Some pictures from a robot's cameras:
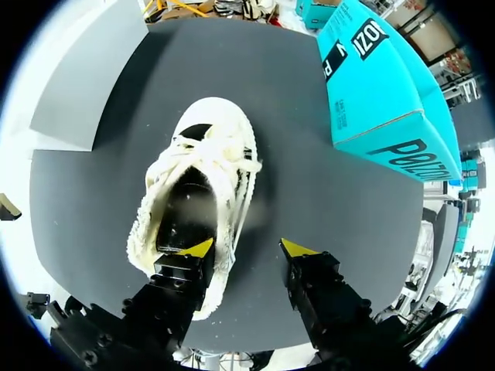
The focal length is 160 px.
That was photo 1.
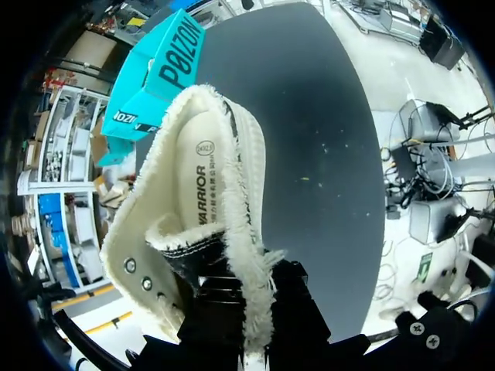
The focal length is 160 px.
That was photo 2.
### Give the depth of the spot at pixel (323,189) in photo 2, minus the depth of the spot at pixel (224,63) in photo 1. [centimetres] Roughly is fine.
5 cm

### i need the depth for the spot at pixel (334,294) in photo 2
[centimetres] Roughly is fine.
roughly 25 cm

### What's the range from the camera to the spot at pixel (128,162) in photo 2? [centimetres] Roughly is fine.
roughly 129 cm

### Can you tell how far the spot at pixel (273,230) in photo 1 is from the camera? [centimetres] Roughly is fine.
roughly 20 cm

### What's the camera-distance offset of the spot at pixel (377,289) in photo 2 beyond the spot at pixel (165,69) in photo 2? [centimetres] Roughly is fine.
roughly 54 cm

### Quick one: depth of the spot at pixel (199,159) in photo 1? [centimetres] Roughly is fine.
roughly 11 cm

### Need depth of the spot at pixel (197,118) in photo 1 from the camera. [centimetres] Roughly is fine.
roughly 14 cm

